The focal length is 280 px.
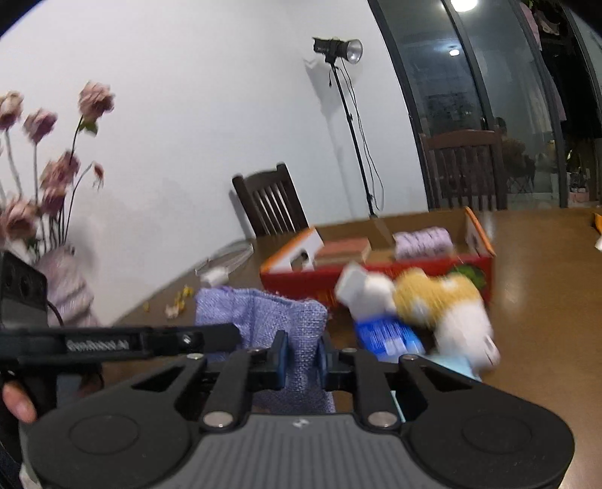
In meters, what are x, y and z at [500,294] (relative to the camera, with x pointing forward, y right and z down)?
(0.304, 0.264, 0.030)

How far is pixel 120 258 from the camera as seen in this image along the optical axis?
63.7 cm

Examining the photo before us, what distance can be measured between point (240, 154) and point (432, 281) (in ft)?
3.332

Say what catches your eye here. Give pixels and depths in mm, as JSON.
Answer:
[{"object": "white block", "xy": [349, 282], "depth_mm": 320}, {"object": "lilac towel roll", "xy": [423, 240], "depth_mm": 446}, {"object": "blue packet", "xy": [387, 334], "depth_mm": 276}, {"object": "layered sponge block", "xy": [342, 248], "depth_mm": 534}, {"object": "red cardboard box", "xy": [376, 266], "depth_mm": 337}]

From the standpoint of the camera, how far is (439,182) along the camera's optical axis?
3.830 ft

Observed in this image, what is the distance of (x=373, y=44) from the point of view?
1442 millimetres

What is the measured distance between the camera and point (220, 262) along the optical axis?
0.804m

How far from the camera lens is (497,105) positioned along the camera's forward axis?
4.430 feet

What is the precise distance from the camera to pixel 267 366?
9.4 cm

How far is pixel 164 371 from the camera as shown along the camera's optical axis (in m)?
0.078

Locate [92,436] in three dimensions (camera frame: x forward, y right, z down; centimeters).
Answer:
(3.9, -4.5, 3.5)

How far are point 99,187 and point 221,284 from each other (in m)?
0.433

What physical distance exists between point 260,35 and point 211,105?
2.560 feet

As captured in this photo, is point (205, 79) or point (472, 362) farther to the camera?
point (205, 79)

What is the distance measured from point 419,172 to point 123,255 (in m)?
1.867

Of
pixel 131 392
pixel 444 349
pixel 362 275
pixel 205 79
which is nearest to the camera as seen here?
pixel 131 392

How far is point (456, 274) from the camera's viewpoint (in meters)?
0.286

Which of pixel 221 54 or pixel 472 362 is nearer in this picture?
pixel 472 362
